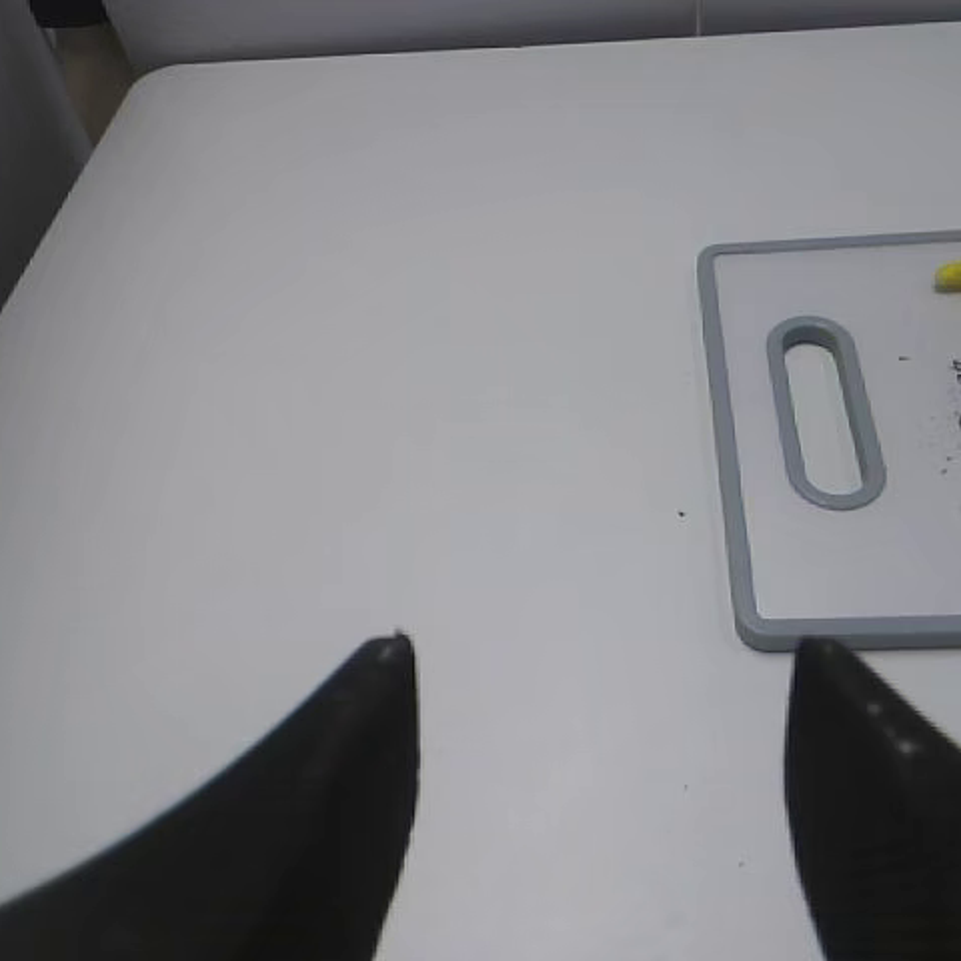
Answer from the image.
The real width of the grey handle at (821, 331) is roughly 4.0 centimeters.
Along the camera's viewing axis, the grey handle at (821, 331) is 46.9 centimeters out.
